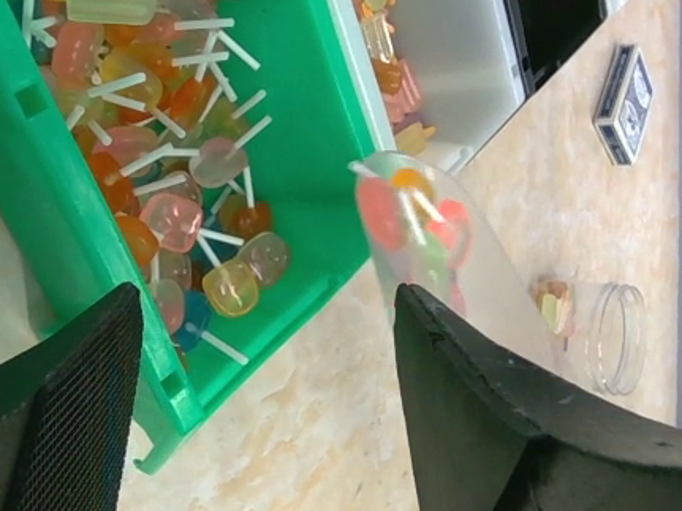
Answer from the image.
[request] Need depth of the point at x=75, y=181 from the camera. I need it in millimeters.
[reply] 168 millimeters.
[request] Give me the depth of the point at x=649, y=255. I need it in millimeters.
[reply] 756 millimeters.
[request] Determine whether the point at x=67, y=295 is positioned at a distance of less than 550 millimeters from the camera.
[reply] Yes.
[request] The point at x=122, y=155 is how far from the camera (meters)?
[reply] 0.225 meters.
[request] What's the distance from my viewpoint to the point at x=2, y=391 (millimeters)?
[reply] 85 millimeters.
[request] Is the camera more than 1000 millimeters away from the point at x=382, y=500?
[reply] No.
